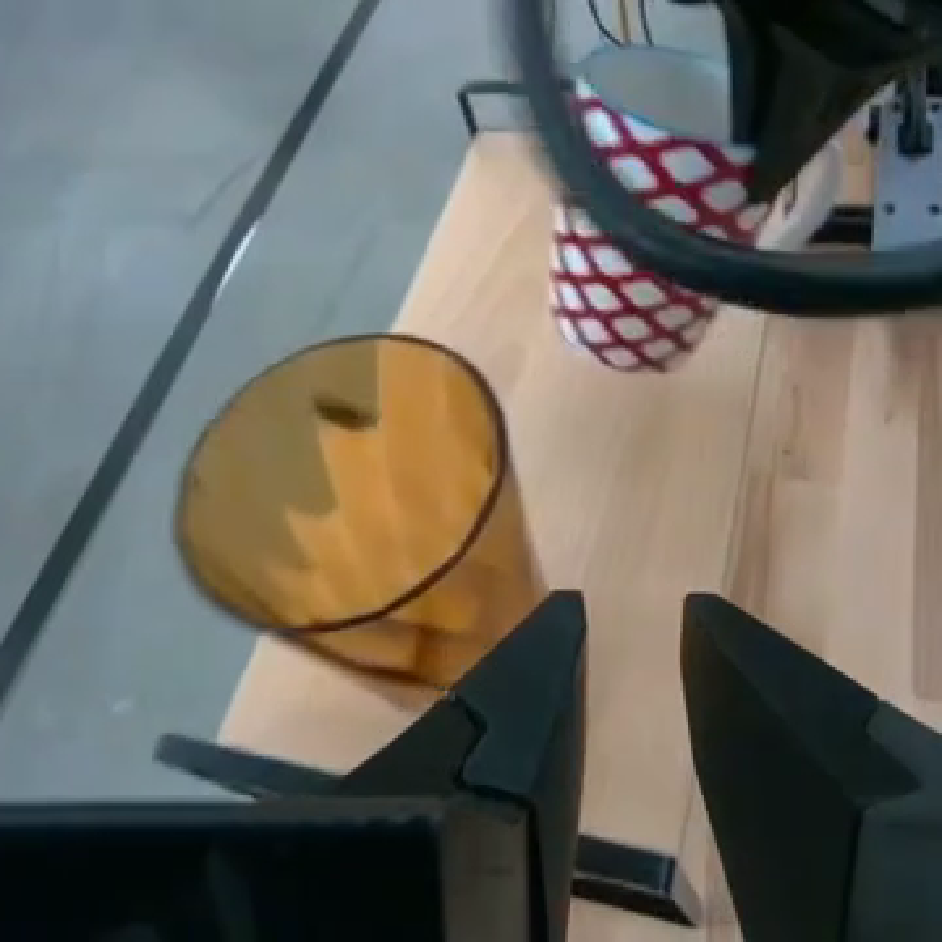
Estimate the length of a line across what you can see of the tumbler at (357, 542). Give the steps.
True size ≈ 8.8 cm
Edge pixels: (309, 650), (444, 349)
Size in the image = sqrt((444 - 309)^2 + (650 - 349)^2) = 330 px
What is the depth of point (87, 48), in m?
2.811
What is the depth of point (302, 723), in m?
0.353
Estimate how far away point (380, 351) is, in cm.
24.4
